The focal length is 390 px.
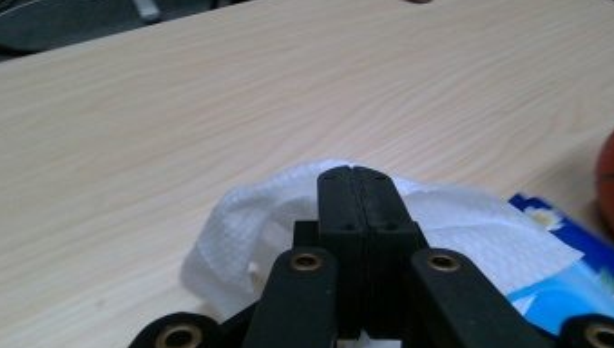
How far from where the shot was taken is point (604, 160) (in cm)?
26.9

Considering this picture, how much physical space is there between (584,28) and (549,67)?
0.400ft

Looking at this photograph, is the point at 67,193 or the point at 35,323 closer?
the point at 35,323

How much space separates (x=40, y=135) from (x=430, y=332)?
371 millimetres

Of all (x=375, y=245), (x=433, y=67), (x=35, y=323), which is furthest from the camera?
(x=433, y=67)

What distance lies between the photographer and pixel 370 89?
39.1 cm

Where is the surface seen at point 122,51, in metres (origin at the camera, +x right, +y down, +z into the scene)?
(-0.192, -0.127, 0.416)

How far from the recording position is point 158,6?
1.748 m

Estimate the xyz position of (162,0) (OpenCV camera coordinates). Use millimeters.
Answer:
(-646, -773, 1785)

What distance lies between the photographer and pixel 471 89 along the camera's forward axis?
0.397m

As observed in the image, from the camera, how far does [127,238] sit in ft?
0.903

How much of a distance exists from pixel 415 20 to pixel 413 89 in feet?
0.454

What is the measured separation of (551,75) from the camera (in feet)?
1.377

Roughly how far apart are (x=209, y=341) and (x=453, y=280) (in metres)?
0.041

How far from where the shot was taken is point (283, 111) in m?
0.365

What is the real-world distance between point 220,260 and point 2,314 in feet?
0.552

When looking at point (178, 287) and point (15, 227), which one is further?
point (15, 227)

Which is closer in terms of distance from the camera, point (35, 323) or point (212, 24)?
point (35, 323)

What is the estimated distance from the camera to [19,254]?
0.265m

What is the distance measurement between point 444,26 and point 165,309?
1.430ft

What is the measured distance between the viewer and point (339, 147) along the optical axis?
13.31 inches

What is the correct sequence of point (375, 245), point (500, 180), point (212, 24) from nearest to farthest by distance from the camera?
point (375, 245)
point (500, 180)
point (212, 24)

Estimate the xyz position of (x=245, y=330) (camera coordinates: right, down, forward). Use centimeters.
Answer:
(-1.1, 2.8, 6.9)
